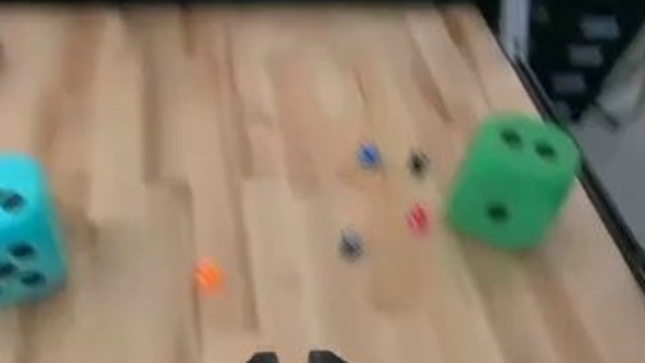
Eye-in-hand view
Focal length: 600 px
- Exceeds 4.2 cm in width: the green die?
- yes
